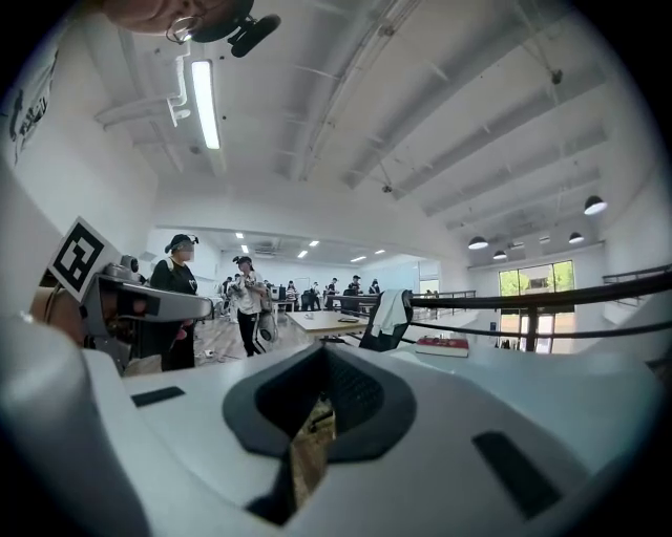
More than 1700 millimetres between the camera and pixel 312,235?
Yep.
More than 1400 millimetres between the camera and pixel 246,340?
Yep.
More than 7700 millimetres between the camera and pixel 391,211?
Nope.
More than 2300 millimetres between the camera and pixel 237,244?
Yep.
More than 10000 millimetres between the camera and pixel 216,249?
Nope.
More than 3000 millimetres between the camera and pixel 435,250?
Yep.
